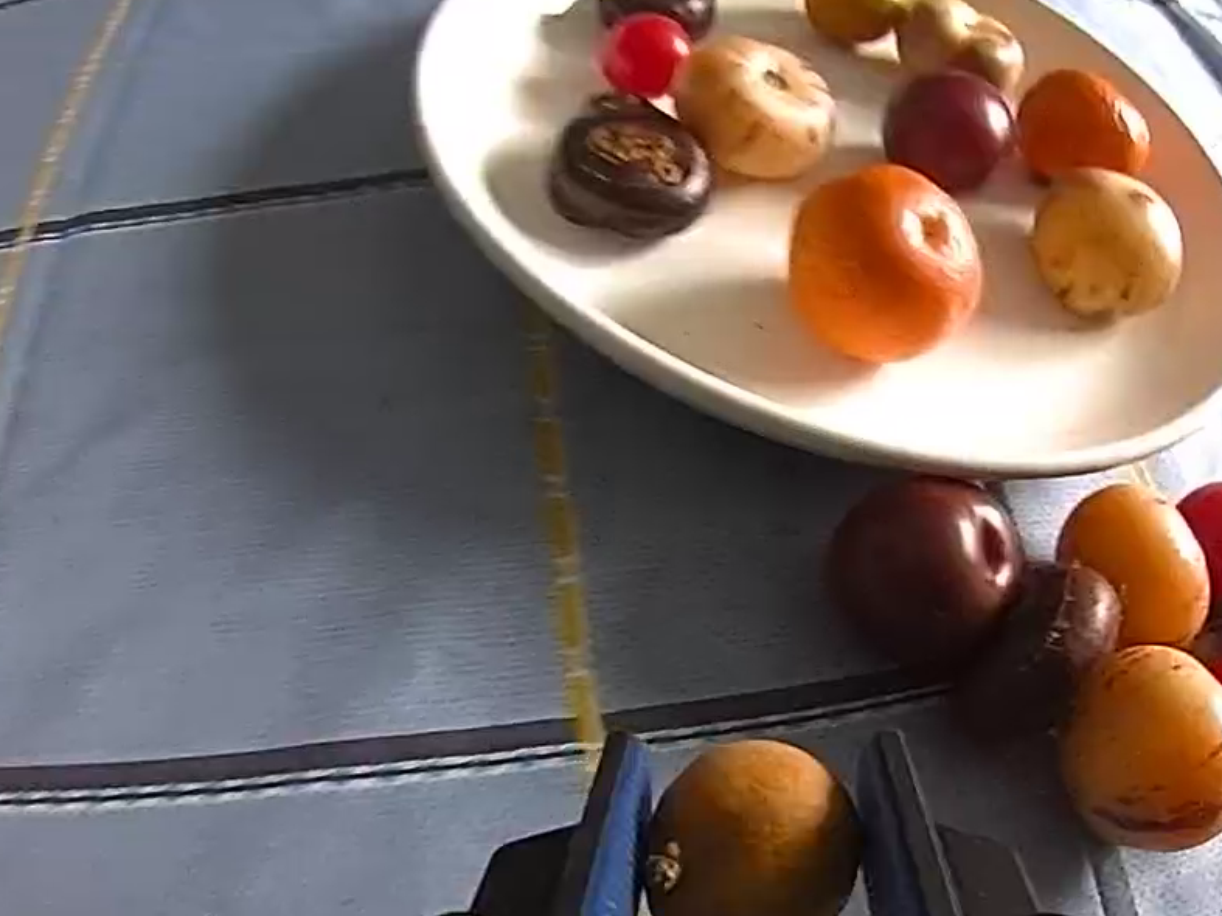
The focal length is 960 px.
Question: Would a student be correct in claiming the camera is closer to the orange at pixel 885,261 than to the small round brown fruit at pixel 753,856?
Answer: no

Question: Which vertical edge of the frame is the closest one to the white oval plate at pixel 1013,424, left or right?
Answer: right

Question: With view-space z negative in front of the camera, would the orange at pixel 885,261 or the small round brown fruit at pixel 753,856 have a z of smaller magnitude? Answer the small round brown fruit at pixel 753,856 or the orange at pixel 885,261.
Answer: the small round brown fruit

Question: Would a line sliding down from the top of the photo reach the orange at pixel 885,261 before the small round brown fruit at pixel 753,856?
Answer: yes

